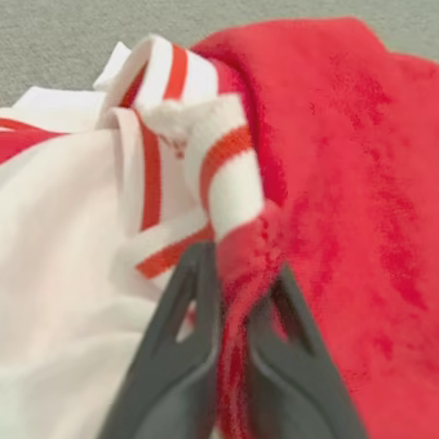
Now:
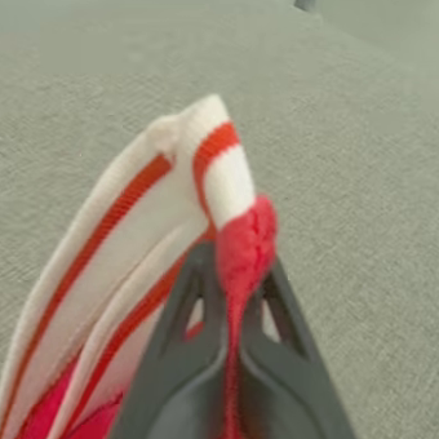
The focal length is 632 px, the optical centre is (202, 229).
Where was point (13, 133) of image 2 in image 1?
[262, 8]
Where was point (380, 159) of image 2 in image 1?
out of view
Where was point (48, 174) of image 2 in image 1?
hidden
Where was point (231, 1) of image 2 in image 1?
out of view
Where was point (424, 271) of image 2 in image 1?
out of view
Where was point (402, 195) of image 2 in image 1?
out of view
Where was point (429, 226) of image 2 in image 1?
out of view
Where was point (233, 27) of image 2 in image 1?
out of view
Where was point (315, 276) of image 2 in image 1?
out of view
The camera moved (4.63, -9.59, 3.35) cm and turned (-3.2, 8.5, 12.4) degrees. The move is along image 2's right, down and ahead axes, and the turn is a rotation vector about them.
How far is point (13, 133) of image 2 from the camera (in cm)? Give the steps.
In image 1: (262, 8)
Lens distortion: small
Corrected for the turn = (262, 8) rotated by (3.2, -8.5, -12.4) degrees = (115, -31)
Disparity in y = -31 - 133 = -164 px
Pixels from centre = -31 - 229 = -260 px
Depth = (focal length · move down - pixels from centre · move ahead) / disparity = (632 · (-9.59) - (-260) · 3.35) / (-164) = (-6060.88 - (-871)) / (-164) = -5189.88 / (-164) = 31.6 cm
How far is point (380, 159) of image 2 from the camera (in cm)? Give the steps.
In image 1: out of view, so can't triangulate
Estimated depth ≈ 37.5 cm
